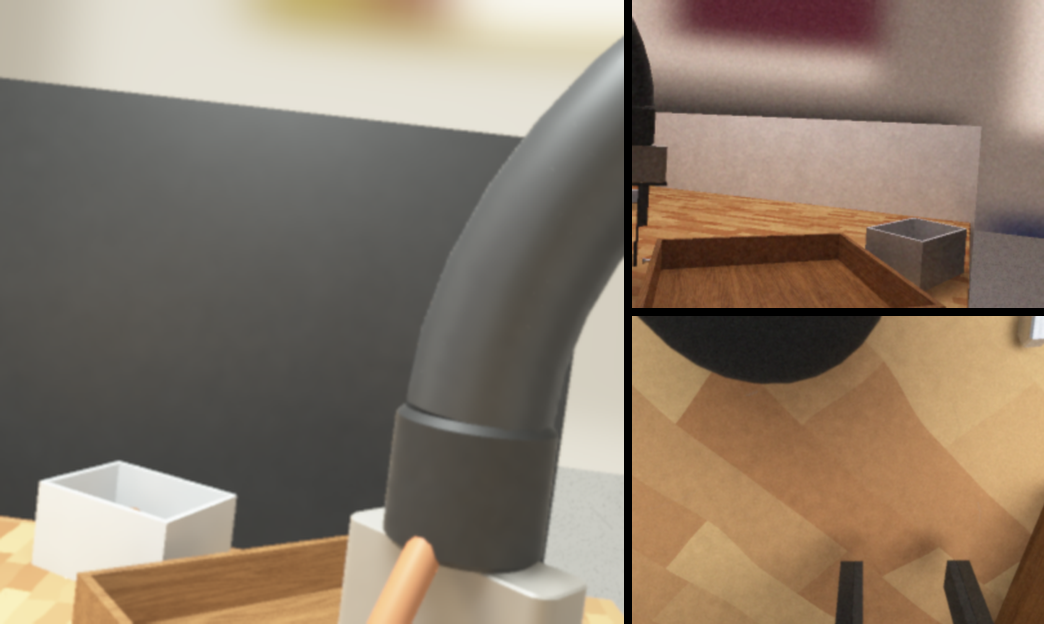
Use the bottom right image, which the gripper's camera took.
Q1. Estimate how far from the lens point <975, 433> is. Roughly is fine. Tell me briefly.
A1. Close to 9cm.

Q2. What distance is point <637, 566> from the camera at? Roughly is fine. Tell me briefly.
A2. Around 12cm.

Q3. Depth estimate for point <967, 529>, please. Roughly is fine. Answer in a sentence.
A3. Its depth is about 10cm.

